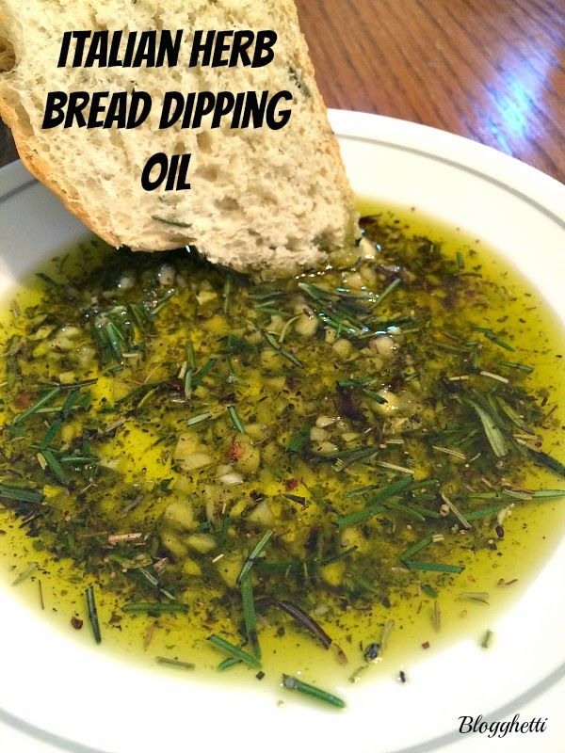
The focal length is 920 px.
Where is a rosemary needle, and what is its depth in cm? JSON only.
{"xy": [312, 691], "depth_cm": 20.4}
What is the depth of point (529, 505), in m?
0.238
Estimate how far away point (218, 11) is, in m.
0.261
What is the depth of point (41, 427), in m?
0.257
